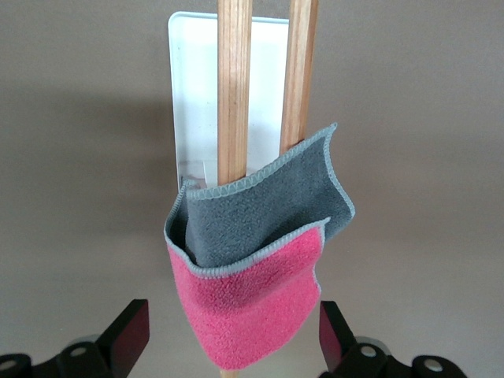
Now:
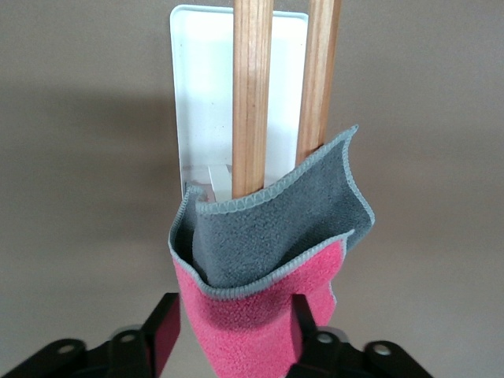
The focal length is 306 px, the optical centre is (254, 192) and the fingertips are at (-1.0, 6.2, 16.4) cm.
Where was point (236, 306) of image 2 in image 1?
[220, 283]
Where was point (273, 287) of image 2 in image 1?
[254, 267]
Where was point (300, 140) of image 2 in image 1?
[282, 136]
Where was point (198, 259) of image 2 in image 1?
[189, 244]
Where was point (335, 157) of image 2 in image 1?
[316, 152]
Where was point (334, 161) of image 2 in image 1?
[315, 155]
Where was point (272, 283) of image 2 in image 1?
[253, 263]
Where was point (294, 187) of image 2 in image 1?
[274, 177]
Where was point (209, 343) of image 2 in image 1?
[198, 321]
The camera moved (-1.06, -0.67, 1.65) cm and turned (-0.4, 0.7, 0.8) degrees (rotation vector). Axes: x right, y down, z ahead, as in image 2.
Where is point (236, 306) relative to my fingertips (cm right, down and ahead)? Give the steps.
Same point in image 1: (220, 283)
Lens distortion: small
Corrected for the turn = (220, 283) rotated by (0.4, -0.7, -0.8) degrees = (218, 281)
Parallax in y = 281 - 306 = -25 px
Pixels from centre = 281 - 192 = 89 px
Depth = (focal length * move down - pixels from centre * move ahead) / parallax = (306 * (-0.67) - 89 * 1.65) / (-25) = (-205.02 - 146.85) / (-25) = -351.87 / (-25) = 14.1 cm
Right of the camera = (x - centre x) * depth / focal length = (236 - 254) * 14.1 / 306 = -0.8 cm
Down from the camera = (y - centre y) * depth / focal length = (306 - 192) * 14.1 / 306 = 5.3 cm
From the fingertips = (right, down, depth) - fingertips = (-0.8, 5.3, 14.1) - (-1.0, 6.2, 16.4) = (0.2, -0.9, -2.3) cm
Would closing now pinch that exact spot? maybe
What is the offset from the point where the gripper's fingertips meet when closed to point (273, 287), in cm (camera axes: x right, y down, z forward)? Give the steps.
Same point in image 1: (254, 267)
Lens distortion: small
Corrected for the turn = (254, 267) rotated by (0.4, -0.7, -0.8) degrees = (251, 265)
Parallax in x = 251 - 273 = -22 px
Pixels from centre = 251 - 254 = -3 px
Depth = (focal length * move right - pixels from centre * move ahead) / parallax = (306 * (-1.06) - (-3) * 1.65) / (-22) = (-324.36 - (-4.95)) / (-22) = -319.41 / (-22) = 14.5 cm
Right of the camera = (x - centre x) * depth / focal length = (273 - 254) * 14.5 / 306 = 0.9 cm
Down from the camera = (y - centre y) * depth / focal length = (287 - 192) * 14.5 / 306 = 4.5 cm
From the fingertips = (right, down, depth) - fingertips = (0.9, 4.5, 14.5) - (-1.0, 6.2, 16.4) = (1.9, -1.7, -1.9) cm
Would closing now pinch that exact spot? no
